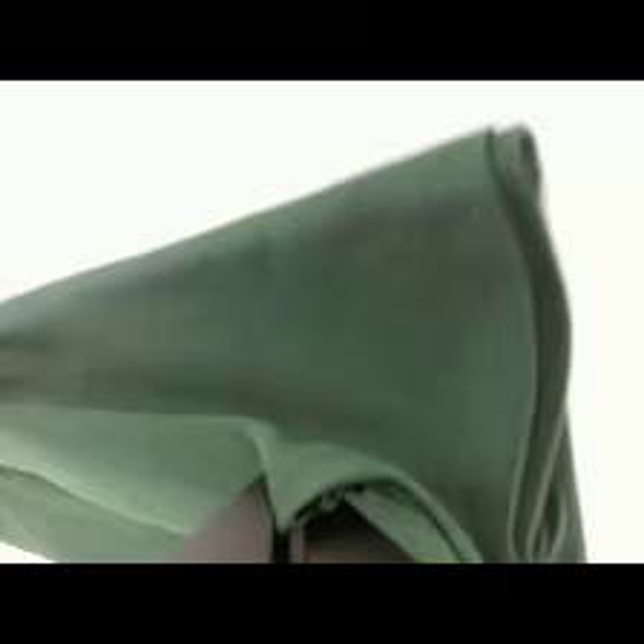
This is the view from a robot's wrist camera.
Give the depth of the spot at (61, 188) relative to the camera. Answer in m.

From where the picture was taken, the spot at (61, 188) is about 0.351 m away.

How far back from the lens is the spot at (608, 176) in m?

The spot at (608, 176) sits 0.174 m from the camera.

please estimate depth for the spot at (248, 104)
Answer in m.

The distance from the camera to the spot at (248, 104) is 0.250 m.

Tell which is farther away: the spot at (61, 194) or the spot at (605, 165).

From the camera's viewpoint, the farther of the spot at (61, 194) and the spot at (605, 165) is the spot at (61, 194).

